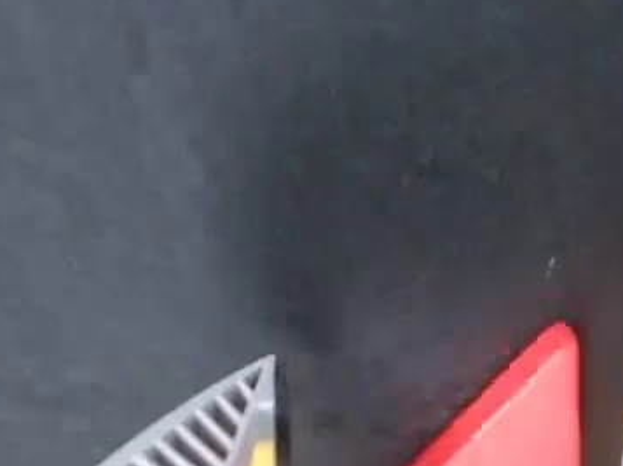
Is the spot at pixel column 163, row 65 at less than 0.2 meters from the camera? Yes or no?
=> Yes
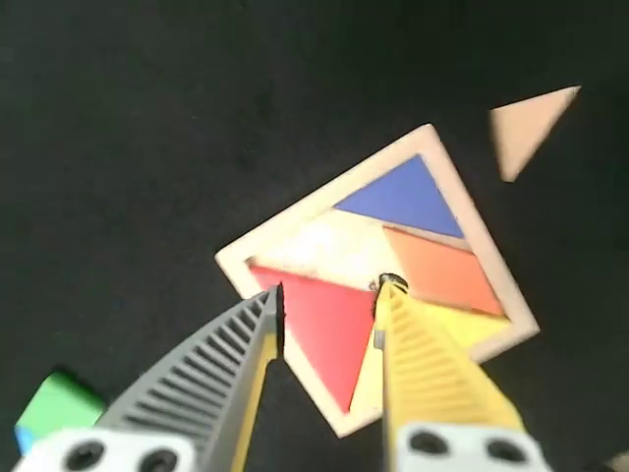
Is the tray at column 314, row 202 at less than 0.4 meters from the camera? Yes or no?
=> Yes
